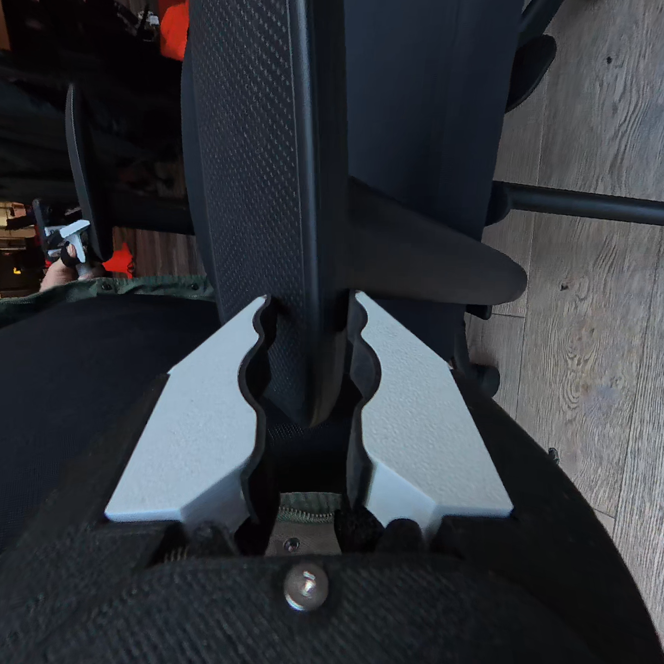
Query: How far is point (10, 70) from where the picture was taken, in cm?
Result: around 74.5 centimetres
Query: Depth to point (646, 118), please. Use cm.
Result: around 52.1 centimetres
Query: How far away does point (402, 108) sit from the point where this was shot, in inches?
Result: around 10.0 inches
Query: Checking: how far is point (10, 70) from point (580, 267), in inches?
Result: around 46.2 inches
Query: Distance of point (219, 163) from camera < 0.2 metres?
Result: yes
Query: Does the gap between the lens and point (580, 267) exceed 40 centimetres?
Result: yes
